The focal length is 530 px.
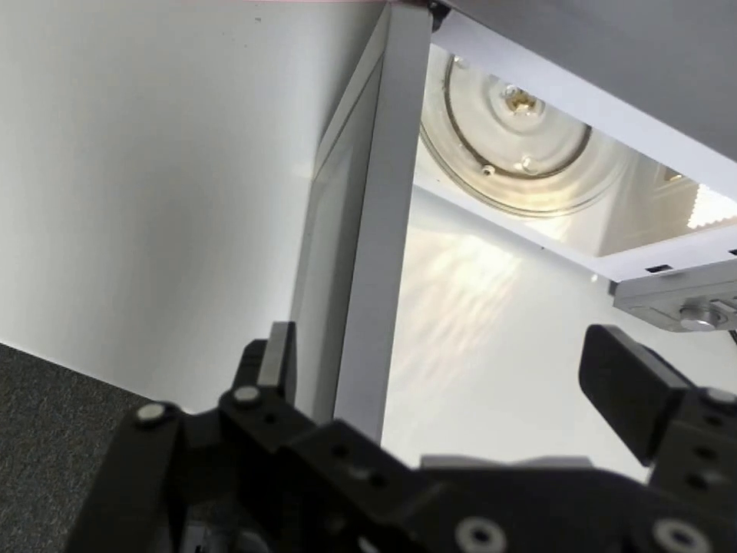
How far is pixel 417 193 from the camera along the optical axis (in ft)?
1.872

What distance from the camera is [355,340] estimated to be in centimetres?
26.5

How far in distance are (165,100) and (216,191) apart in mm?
105

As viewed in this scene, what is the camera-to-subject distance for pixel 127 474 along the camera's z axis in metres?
0.089

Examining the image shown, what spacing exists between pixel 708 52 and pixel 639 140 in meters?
0.065

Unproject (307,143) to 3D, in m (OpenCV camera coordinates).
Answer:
(-0.064, -0.139, 0.546)

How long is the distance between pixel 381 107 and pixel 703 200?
321 mm

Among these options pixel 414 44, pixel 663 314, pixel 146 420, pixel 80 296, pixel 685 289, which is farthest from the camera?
pixel 663 314

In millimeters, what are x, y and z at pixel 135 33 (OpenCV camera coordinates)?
(-234, -245, 514)

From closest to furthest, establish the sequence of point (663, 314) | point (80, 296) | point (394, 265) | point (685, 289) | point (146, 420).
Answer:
point (146, 420)
point (394, 265)
point (80, 296)
point (685, 289)
point (663, 314)

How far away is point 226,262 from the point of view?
507mm

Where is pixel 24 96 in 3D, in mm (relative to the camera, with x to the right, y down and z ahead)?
(-326, -171, 477)

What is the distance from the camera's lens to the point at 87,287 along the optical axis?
1.540ft

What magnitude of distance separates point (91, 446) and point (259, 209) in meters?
1.055

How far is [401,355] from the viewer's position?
543 mm

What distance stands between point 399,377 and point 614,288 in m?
0.276

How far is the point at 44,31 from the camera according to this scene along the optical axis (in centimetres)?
49.0

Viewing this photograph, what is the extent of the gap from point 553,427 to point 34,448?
1228 millimetres

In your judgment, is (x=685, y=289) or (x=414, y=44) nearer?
(x=414, y=44)

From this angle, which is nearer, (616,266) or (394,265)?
(394,265)

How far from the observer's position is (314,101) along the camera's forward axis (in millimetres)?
554

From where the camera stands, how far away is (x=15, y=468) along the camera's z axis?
120.9cm

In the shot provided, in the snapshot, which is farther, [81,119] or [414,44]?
[81,119]
